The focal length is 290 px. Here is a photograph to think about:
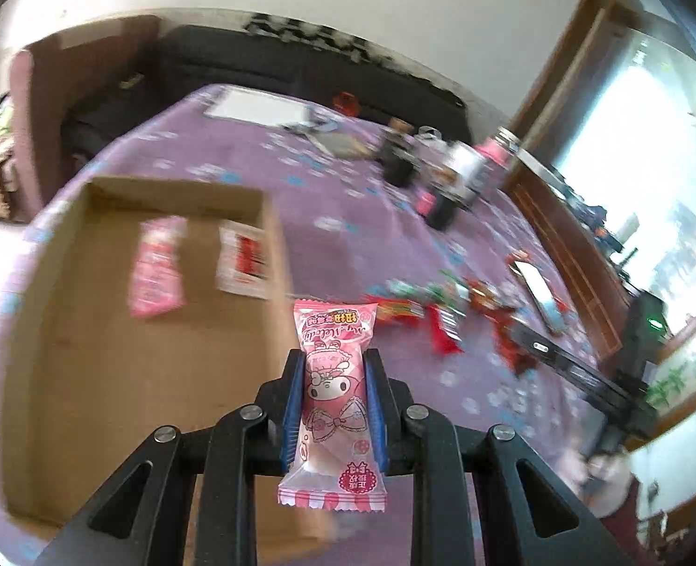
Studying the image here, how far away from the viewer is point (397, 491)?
0.579 feet

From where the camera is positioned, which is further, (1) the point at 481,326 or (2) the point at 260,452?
(1) the point at 481,326

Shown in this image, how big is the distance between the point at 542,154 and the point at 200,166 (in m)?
1.691

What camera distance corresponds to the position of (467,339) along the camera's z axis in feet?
1.031

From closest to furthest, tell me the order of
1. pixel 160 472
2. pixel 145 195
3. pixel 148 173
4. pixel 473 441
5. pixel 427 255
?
pixel 160 472
pixel 473 441
pixel 145 195
pixel 148 173
pixel 427 255

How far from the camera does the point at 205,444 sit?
0.068 meters

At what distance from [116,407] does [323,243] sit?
25.7 cm

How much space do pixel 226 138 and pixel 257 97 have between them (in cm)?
23.8

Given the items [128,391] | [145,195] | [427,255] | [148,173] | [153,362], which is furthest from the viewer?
[427,255]

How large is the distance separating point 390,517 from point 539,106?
198.9 cm

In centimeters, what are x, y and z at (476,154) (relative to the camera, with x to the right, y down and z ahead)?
(25.9, -25.5, 49.6)

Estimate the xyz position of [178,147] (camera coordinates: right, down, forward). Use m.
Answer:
(-0.236, -0.192, 0.322)

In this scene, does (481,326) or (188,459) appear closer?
(188,459)

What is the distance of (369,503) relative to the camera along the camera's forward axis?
0.091m

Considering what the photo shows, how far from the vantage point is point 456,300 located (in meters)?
0.329

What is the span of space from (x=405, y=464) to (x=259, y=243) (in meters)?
0.235

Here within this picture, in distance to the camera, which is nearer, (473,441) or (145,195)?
(473,441)

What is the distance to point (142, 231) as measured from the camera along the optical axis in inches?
8.69

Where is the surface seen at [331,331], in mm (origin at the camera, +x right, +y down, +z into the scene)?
(-8, 22, 132)

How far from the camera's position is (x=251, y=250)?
0.826ft

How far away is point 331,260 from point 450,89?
5.825ft

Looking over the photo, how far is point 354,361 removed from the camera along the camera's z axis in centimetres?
12.2

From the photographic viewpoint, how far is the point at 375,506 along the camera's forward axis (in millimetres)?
91
